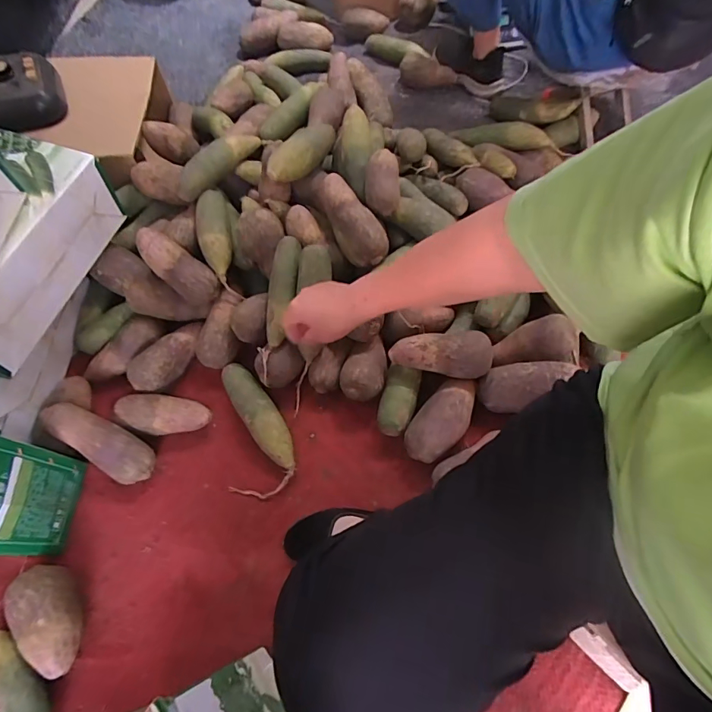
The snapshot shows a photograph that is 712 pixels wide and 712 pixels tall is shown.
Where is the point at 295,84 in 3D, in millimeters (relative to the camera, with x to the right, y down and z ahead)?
(-156, -700, 1109)

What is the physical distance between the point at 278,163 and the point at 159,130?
378 mm

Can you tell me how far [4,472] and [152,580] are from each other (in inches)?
10.22

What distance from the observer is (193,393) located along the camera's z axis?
778mm

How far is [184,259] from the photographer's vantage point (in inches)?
29.08

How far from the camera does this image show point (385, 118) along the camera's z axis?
3.378 ft

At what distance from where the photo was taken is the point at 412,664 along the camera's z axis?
0.813ft

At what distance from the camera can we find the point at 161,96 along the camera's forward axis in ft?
3.47

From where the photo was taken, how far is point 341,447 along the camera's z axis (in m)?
0.73

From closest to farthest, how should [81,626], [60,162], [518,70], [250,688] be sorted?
1. [250,688]
2. [81,626]
3. [60,162]
4. [518,70]

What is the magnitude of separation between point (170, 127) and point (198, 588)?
2.935 feet

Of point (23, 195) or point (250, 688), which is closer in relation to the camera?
point (250, 688)

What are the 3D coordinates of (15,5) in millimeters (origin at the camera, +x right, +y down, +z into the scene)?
(-954, -981, 1204)

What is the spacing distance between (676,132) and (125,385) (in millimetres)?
815

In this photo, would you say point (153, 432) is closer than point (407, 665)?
No

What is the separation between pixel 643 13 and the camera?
74.9cm

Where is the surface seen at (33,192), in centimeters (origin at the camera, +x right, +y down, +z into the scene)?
(-49.1, -24.9, 65.3)

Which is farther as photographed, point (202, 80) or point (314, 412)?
point (202, 80)

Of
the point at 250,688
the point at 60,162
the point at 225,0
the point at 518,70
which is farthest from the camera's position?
the point at 225,0

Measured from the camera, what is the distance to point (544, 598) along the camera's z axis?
0.29 meters

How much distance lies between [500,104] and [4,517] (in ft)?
4.22

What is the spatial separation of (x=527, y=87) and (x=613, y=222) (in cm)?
121.6

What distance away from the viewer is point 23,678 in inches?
21.93
